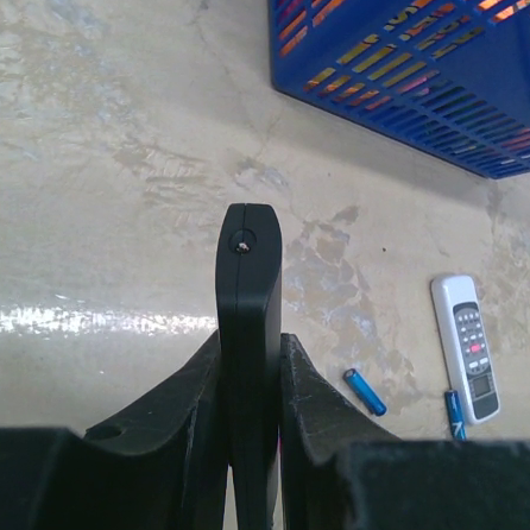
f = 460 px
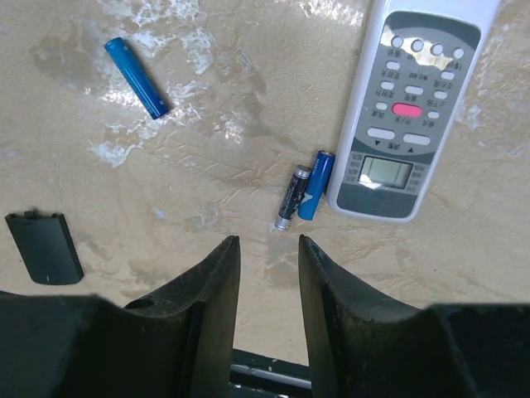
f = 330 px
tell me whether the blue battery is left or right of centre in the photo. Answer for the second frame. Left
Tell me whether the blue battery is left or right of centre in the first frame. Right
